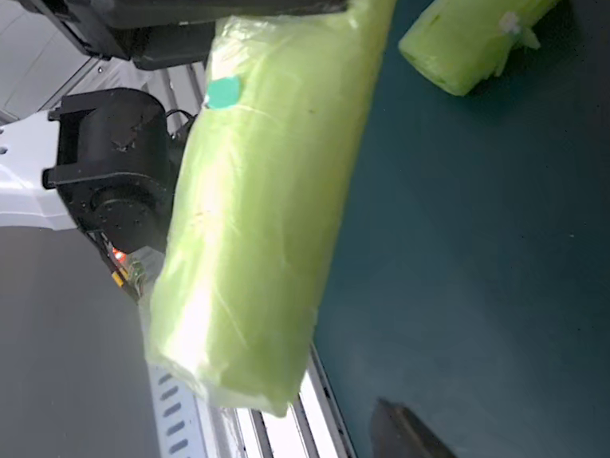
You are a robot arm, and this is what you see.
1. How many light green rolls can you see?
Two rolls
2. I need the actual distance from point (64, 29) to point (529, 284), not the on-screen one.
26.1 centimeters
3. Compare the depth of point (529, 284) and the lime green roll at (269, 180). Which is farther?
point (529, 284)
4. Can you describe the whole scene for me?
A shiny light green roll with a small teal mark fills the middle of the view, just below dark gripper parts. Another roll of similar color lies on the dark blue-green surface at the upper right. On the left are a black and white mechanical arm, metal rails and a grey area.
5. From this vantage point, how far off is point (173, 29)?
18.8 centimeters
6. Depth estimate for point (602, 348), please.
30.2 centimeters
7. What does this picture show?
A light green, plastic-wrapped roll is seen close up beneath a dark gripper, with a dark surface and some robot hardware behind it.
